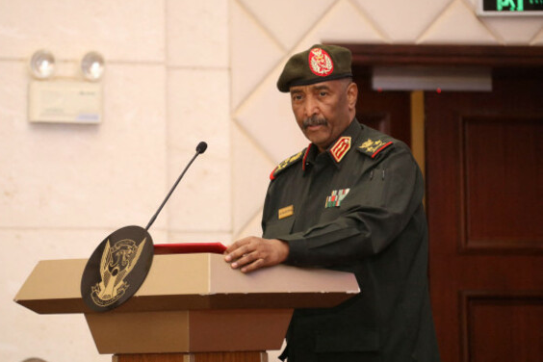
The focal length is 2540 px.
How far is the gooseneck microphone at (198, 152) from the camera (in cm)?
693.8
